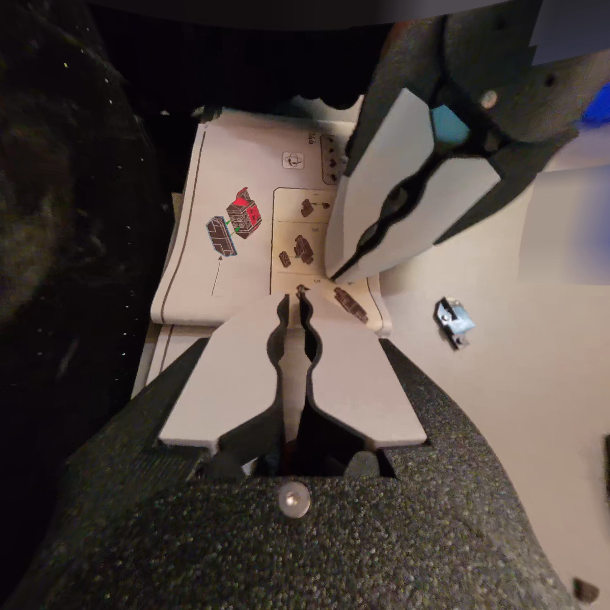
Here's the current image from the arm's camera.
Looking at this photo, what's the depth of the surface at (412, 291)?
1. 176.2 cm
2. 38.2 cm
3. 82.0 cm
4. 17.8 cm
4. 17.8 cm

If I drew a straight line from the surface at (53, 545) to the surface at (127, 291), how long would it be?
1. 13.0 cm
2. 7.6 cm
1. 13.0 cm

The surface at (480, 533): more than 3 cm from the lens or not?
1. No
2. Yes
2. Yes

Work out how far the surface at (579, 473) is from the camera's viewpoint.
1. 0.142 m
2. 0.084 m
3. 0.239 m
1. 0.142 m

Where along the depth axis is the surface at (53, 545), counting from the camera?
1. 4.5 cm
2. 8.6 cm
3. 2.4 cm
1. 4.5 cm

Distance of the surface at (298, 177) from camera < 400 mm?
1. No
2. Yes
2. Yes

